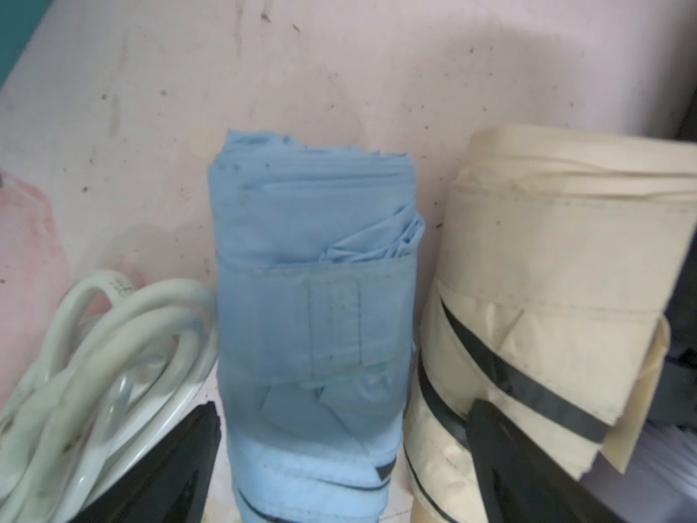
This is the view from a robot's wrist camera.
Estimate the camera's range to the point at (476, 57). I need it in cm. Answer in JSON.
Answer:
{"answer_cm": 10.5}
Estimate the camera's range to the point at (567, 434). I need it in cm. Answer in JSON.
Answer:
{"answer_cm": 9.0}
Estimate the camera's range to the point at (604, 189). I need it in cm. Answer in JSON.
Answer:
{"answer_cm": 7.0}
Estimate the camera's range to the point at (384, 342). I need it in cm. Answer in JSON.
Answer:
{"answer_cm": 8.0}
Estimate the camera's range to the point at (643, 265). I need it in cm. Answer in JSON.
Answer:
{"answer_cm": 7.6}
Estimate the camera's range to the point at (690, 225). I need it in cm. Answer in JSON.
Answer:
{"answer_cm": 7.3}
